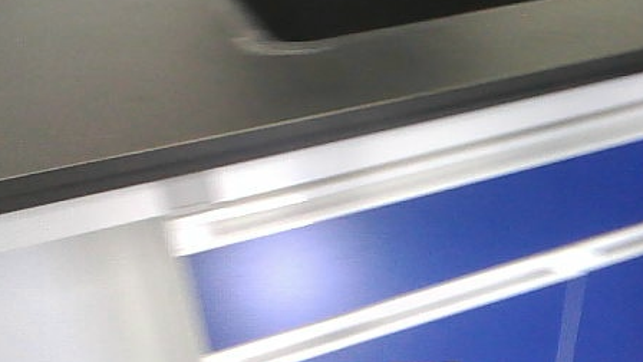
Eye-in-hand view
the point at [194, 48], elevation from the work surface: 0.000 metres.
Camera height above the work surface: 0.229 metres.
